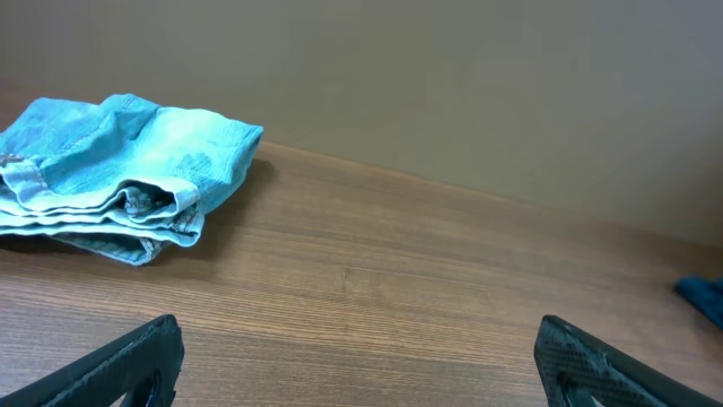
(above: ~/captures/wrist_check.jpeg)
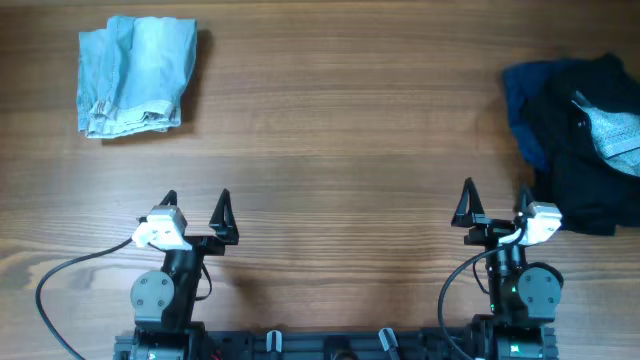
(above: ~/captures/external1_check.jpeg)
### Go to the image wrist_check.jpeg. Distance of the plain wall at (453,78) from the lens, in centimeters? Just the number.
56.4

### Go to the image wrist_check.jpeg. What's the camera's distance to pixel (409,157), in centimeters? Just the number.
63.4

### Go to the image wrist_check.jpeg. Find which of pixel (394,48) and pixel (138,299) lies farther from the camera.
pixel (394,48)

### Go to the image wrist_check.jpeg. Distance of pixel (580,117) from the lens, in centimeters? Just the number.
61.4

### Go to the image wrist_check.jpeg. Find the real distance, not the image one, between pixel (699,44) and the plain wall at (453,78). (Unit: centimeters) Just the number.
38.3

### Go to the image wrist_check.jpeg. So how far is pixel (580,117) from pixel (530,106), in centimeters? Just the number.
9.5

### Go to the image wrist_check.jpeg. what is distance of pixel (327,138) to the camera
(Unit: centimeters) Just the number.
60.3

